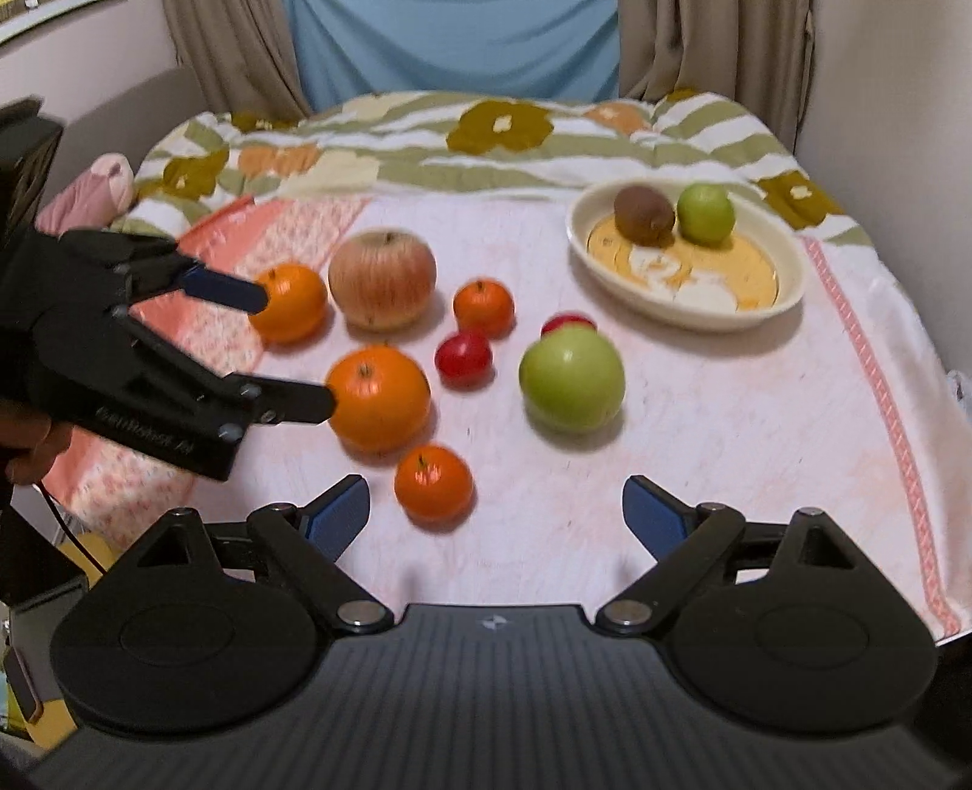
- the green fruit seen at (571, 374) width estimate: 5.2 cm.
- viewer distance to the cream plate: 31.0 cm.
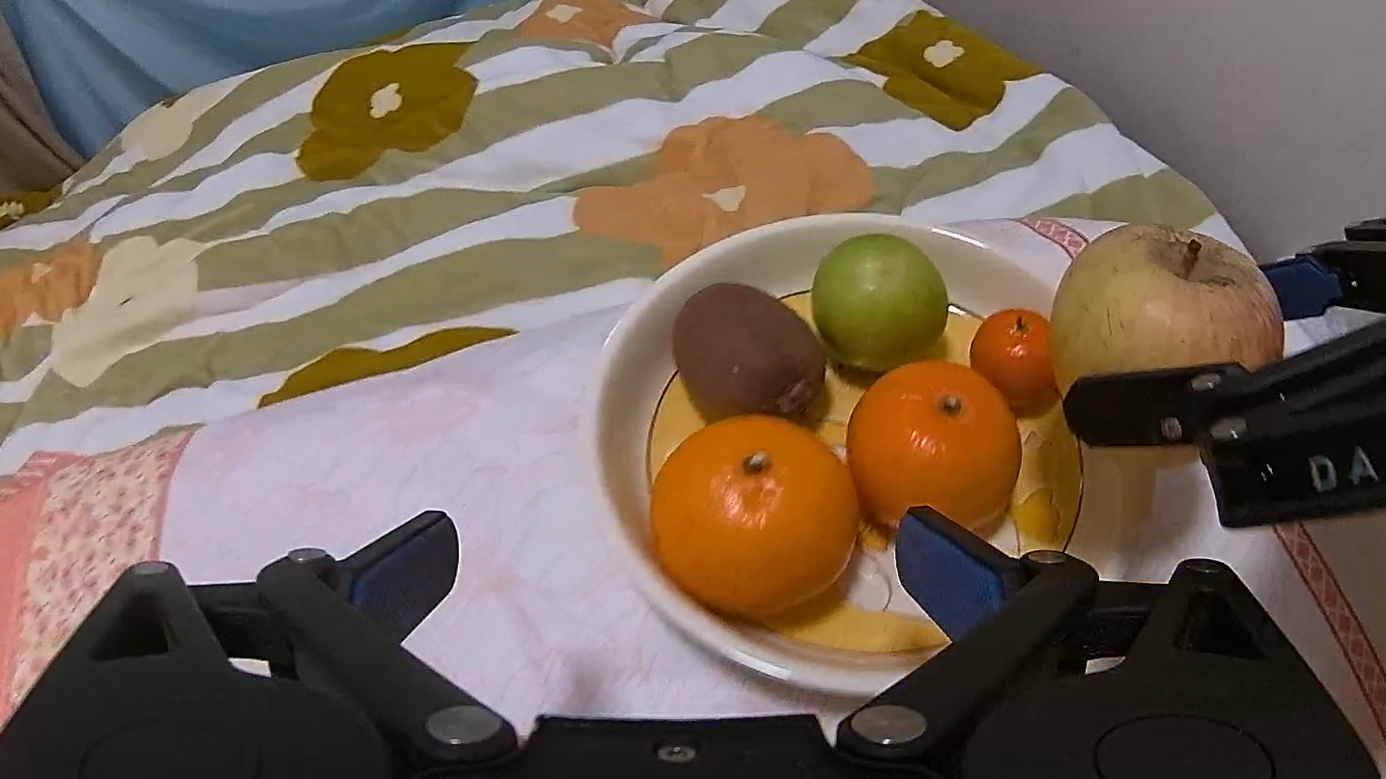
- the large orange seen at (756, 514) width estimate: 5.8 cm.
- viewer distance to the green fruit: 24.6 cm.
